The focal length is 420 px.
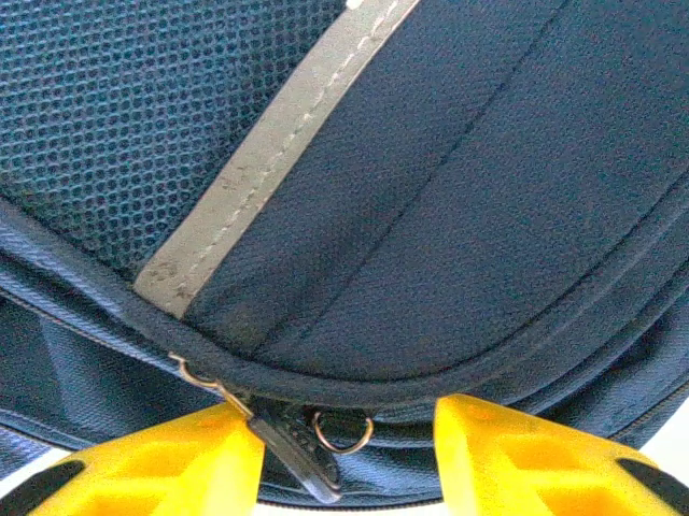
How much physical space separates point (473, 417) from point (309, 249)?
4.4 centimetres

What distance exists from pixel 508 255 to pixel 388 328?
0.029m

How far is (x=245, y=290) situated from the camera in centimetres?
8.1

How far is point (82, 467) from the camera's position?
0.063m

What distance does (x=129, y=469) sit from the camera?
6.4cm

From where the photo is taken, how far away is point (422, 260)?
86mm

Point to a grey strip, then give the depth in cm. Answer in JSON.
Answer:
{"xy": [268, 151], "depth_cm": 8.0}

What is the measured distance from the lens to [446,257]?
0.282 ft

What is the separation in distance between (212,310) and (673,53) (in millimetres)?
106

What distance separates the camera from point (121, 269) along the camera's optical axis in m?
0.080

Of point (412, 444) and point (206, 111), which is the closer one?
point (206, 111)

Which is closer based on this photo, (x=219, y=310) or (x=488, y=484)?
(x=488, y=484)

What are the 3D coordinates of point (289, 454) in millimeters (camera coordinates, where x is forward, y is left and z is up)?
(81, 11, -38)

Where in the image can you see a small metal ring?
[345, 432]

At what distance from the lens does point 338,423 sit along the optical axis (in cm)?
9.1

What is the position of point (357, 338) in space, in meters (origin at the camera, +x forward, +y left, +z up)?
(0.084, -0.002, -0.016)

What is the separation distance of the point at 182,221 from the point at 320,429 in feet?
0.168

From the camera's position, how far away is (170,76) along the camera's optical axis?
0.257 feet
